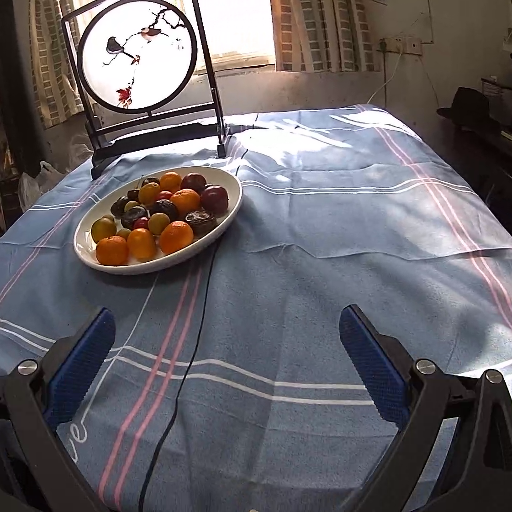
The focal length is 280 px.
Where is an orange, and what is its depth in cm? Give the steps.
Pixel: (176, 236)
Edges: (159, 244), (191, 228)
Apparent size = sqrt((191 - 159)**2 + (244 - 228)**2) = 36 px
Physical size ~ 4.2 cm
Distance = focal length * physical size / apparent size = 280 * 4.2 / 36 = 32.7 cm
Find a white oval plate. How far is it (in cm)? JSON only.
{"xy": [83, 242], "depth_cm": 36.7}
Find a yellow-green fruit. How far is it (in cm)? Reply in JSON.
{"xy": [103, 228], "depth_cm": 37.1}
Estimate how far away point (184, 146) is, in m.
0.712
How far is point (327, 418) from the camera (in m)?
0.155
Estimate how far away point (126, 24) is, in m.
0.501
